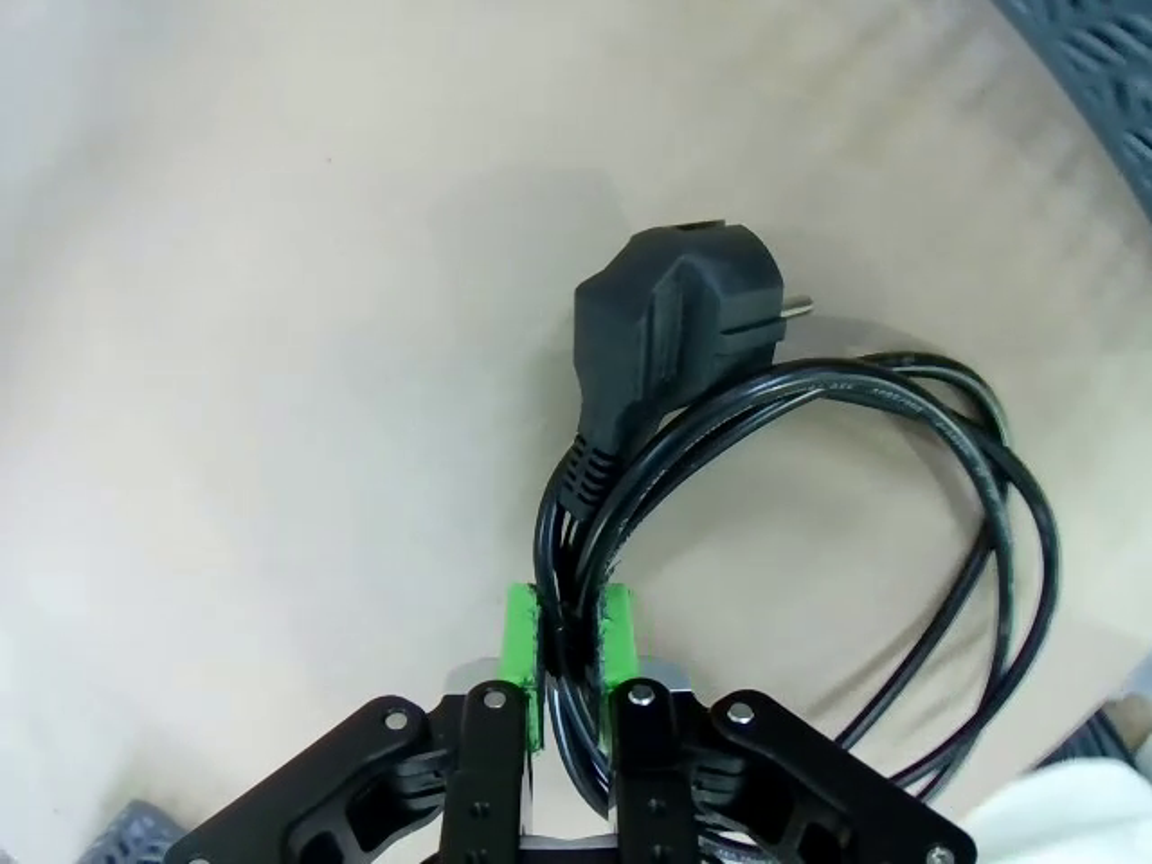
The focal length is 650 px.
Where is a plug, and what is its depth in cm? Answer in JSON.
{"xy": [686, 314], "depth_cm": 11.8}
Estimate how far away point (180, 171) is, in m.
0.16
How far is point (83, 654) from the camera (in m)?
0.22
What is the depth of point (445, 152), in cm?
15.5
